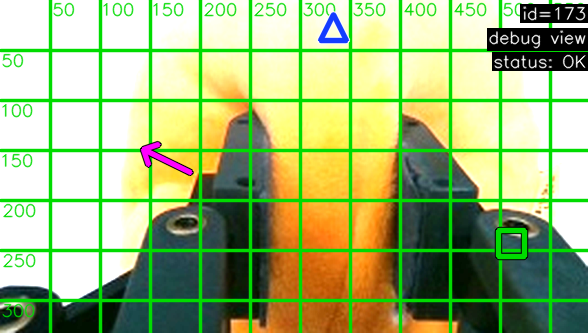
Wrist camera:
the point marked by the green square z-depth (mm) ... 68
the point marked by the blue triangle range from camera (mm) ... 91
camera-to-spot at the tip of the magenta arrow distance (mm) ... 127
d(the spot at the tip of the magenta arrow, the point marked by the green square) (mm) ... 93
